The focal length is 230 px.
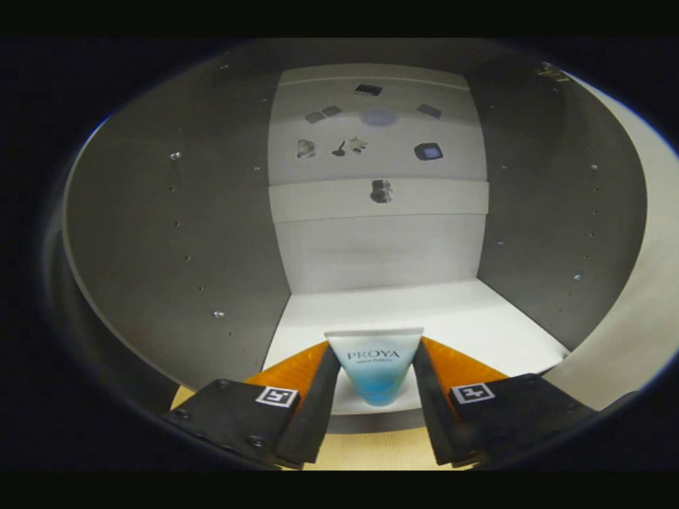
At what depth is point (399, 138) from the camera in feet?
1.150

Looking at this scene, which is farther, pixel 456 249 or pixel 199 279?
pixel 456 249

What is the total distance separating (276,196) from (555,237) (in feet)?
1.416

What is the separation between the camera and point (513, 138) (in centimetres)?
24.0

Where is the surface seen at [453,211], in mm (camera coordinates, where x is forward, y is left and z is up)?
(379, -204, 94)

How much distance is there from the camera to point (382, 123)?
34.4cm

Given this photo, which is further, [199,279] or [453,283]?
[453,283]

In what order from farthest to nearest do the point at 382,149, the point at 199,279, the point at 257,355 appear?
1. the point at 382,149
2. the point at 257,355
3. the point at 199,279

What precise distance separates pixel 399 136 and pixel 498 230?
0.850 feet

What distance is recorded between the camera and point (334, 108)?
34.0 cm

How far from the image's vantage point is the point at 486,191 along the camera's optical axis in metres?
0.358

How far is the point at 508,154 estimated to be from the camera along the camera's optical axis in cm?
26.7

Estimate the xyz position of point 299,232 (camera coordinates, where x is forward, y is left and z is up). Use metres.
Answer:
(0.408, 0.072, 0.044)

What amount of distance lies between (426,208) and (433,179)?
0.204ft

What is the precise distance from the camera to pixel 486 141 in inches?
12.60

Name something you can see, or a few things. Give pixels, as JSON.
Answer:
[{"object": "tube", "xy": [375, 368]}, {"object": "cabinet floor", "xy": [454, 318]}]

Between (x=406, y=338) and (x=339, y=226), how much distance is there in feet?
1.011

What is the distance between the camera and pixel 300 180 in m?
0.381
